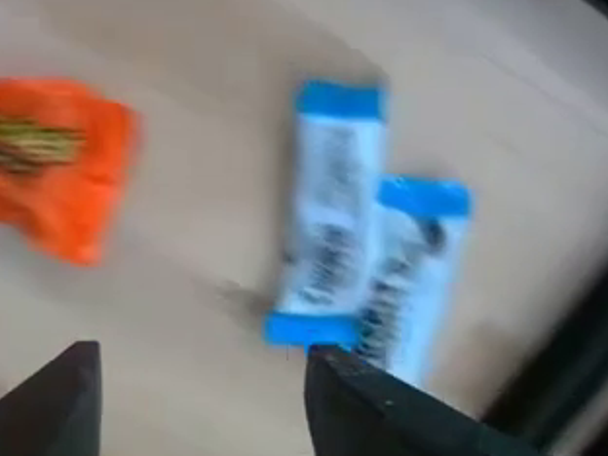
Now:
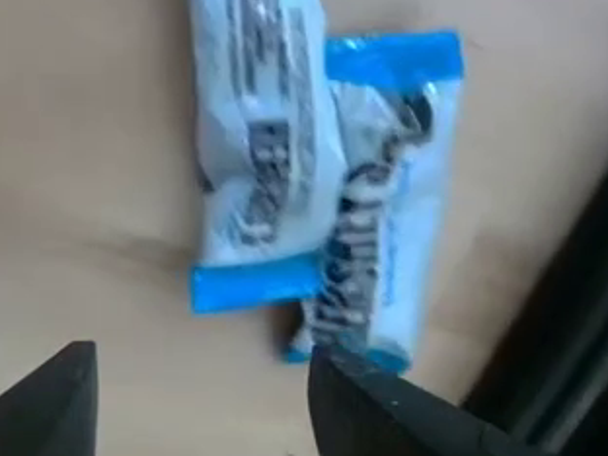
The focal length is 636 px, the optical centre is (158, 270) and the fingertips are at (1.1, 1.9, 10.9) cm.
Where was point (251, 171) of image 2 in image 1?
[319, 255]
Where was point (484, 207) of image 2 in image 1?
[483, 306]
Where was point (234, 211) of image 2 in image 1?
[305, 279]
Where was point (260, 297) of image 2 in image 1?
[312, 340]
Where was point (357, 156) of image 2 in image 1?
[392, 257]
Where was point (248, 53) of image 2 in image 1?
[329, 183]
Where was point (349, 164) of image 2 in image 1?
[386, 261]
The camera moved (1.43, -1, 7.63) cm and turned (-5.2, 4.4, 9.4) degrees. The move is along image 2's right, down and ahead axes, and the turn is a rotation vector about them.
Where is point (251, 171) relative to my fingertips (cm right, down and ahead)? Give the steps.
Same point in image 1: (319, 255)
Lens distortion: small, but the shift is too small to rely on once the turn is undone
Estimated depth: about 13.5 cm
Right of the camera = (x - centre x) * depth / focal length = (251 - 158) * 13.5 / 636 = 2.0 cm
Down from the camera = (y - centre y) * depth / focal length = (171 - 270) * 13.5 / 636 = -2.1 cm
From the fingertips = (right, down, depth) - fingertips = (2.0, -2.1, 13.5) - (1.1, 1.9, 10.9) = (0.9, -4.0, 2.6) cm
If I closed now, would that point be between the fingertips? no
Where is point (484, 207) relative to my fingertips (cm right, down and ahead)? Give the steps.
Same point in image 1: (483, 306)
Lens distortion: small
With the camera's turn undone = (483, 306) rotated by (5.2, -4.4, -9.4) degrees = (421, 200)
Shift in x = 421 - 484 = -63 px
Pixels from centre = 421 - 158 = 263 px
Depth = (focal length * move right - pixels from centre * move ahead) / shift = (636 * 1.43 - 263 * 7.63) / (-63) = (909.48 - 2006.69) / (-63) = -1097.21 / (-63) = 17.4 cm
Right of the camera = (x - centre x) * depth / focal length = (484 - 158) * 17.4 / 636 = 8.9 cm
Down from the camera = (y - centre y) * depth / focal length = (207 - 270) * 17.4 / 636 = -1.7 cm
From the fingertips = (right, down, depth) - fingertips = (8.9, -1.7, 17.4) - (1.1, 1.9, 10.9) = (7.8, -3.6, 6.5) cm
If I closed now, would that point be between the fingertips? no
